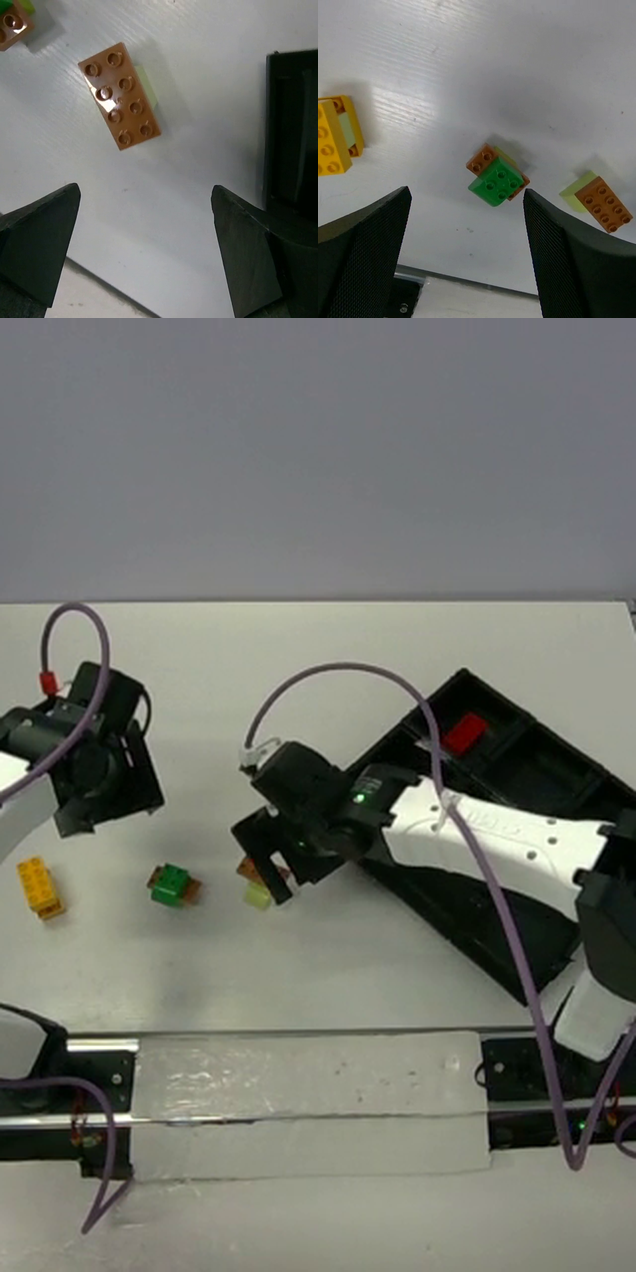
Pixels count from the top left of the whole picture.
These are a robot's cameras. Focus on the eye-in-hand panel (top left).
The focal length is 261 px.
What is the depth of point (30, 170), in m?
0.248
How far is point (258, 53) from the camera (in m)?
0.192
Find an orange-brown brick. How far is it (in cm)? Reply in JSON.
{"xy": [122, 95], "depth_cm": 16.7}
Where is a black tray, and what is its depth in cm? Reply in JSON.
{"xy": [314, 132], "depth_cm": 20.2}
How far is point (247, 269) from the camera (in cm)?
9.0
